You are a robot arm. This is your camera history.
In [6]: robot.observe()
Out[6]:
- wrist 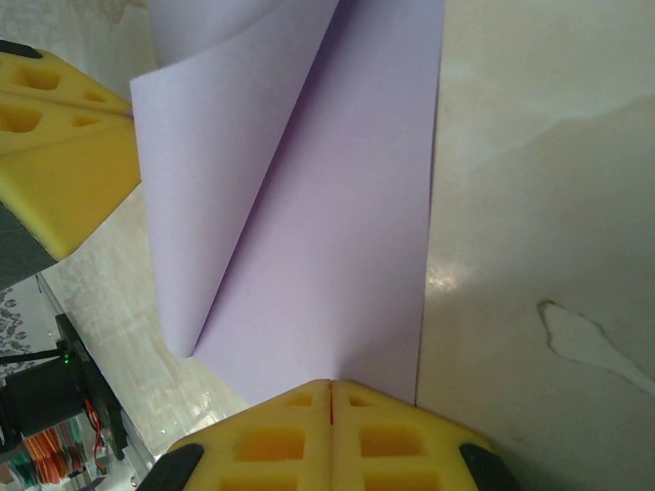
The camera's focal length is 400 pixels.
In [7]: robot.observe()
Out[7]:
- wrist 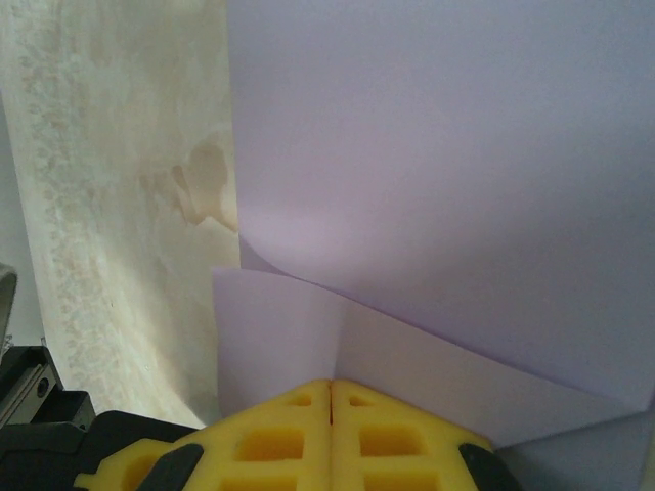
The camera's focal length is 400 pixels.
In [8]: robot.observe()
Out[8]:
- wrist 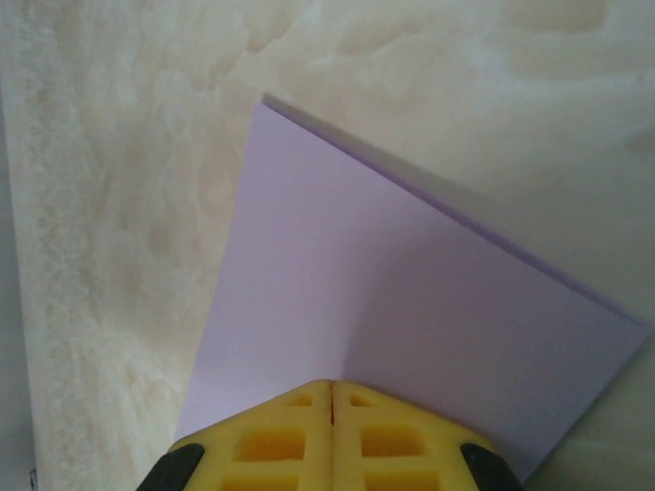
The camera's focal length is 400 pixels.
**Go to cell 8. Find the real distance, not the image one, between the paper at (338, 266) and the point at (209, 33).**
About 9.0 cm

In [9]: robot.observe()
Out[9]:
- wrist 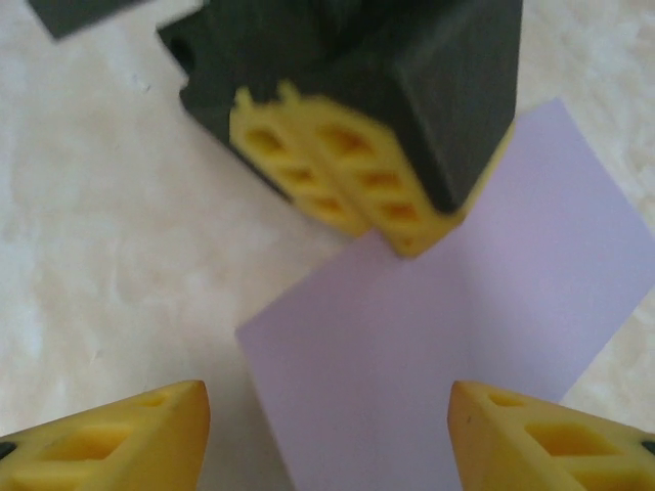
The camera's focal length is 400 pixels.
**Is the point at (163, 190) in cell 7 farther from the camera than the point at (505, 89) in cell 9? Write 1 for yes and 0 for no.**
1

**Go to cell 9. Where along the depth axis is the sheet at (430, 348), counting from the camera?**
About 14.1 cm

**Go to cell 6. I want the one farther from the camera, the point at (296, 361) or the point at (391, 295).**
The point at (296, 361)

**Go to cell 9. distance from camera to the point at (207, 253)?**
About 13.2 cm

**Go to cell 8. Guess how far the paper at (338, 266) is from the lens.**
About 9.5 cm

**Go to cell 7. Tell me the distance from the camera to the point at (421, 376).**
About 7.6 cm

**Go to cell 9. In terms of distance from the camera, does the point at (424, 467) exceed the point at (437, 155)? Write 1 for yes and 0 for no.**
1

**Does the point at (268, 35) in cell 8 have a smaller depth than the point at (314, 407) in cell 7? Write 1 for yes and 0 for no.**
0

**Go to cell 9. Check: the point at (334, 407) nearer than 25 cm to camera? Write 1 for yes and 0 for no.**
1

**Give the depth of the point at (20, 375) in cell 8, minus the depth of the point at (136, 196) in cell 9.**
38.6 cm

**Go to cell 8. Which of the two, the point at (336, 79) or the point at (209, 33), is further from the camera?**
The point at (209, 33)

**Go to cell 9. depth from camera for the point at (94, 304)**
About 11.8 cm

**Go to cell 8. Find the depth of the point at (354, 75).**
About 8.7 cm

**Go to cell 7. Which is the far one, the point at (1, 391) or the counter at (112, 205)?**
The counter at (112, 205)

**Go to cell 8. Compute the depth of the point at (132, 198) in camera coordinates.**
About 18.7 cm

